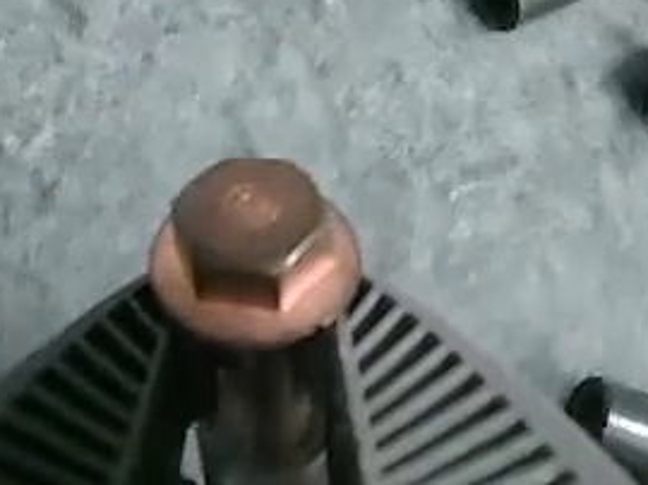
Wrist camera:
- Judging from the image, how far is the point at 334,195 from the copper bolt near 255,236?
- 0.130 metres.
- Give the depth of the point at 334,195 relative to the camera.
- 0.241 metres.
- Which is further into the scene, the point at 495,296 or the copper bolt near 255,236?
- The point at 495,296.
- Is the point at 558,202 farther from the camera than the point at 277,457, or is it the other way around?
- The point at 558,202.
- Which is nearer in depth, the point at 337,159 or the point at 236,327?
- The point at 236,327.
